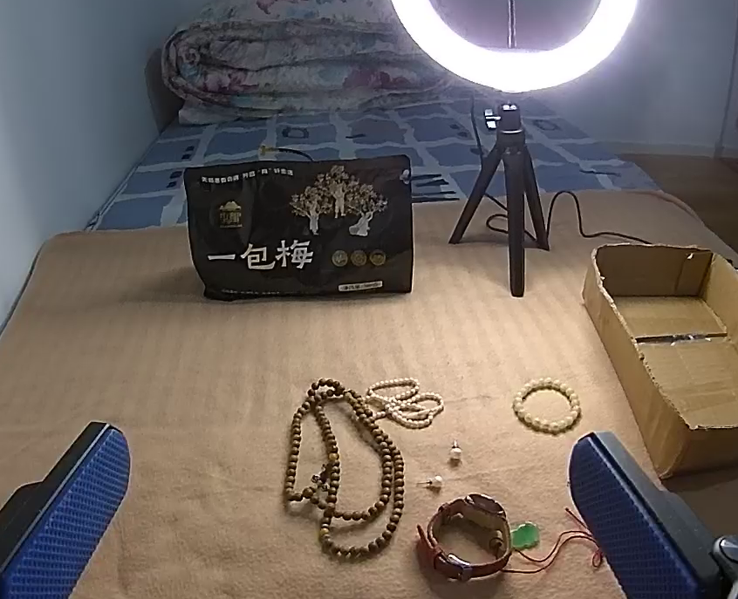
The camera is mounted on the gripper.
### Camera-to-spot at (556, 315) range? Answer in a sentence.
The spot at (556, 315) is at a depth of 55.0 centimeters.

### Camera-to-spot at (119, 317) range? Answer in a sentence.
The spot at (119, 317) is at a depth of 55.4 centimeters.

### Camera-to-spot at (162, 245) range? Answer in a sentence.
The spot at (162, 245) is at a depth of 68.4 centimeters.

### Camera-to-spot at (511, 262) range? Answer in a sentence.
The spot at (511, 262) is at a depth of 59.5 centimeters.

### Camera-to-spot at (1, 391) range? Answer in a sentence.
The spot at (1, 391) is at a depth of 44.5 centimeters.

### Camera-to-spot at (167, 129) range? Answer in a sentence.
The spot at (167, 129) is at a depth of 125.2 centimeters.

